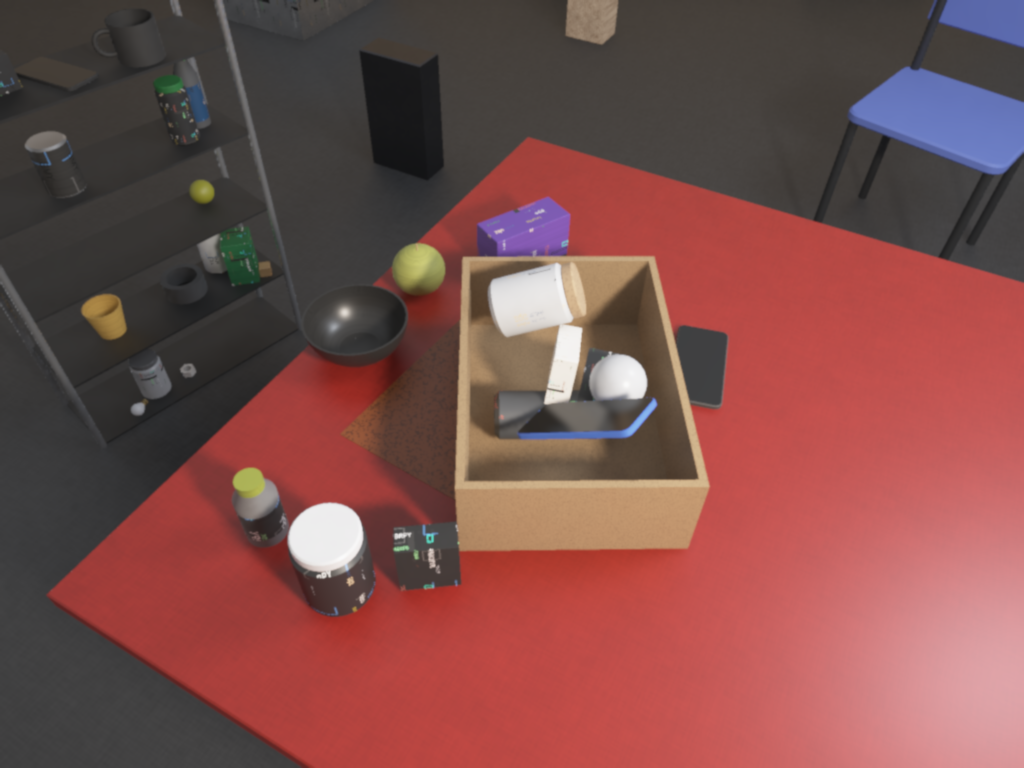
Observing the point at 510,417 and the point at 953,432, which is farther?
the point at 953,432

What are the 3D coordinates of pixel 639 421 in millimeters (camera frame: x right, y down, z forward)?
(133, 39, 804)

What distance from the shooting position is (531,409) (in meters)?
0.93

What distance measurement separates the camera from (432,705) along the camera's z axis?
751 mm

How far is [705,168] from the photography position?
2810mm

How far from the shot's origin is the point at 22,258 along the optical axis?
2.39 metres

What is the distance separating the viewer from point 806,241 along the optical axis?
50.26 inches

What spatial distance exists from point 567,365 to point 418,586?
30.1 centimetres

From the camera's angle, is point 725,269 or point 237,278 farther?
point 237,278

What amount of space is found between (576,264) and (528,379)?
0.554ft

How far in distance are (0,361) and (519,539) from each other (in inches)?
73.88

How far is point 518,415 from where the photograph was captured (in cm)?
93.2

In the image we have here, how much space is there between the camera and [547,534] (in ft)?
2.78

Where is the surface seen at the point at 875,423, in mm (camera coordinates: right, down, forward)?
(477, 52, 1008)

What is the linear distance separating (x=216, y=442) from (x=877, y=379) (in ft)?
2.91

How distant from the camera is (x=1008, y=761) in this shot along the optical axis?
725 millimetres

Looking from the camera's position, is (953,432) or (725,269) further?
(725,269)

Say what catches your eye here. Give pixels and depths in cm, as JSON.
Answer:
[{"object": "box", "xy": [563, 364], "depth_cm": 90.1}, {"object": "bowl", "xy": [355, 324], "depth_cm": 110.8}]
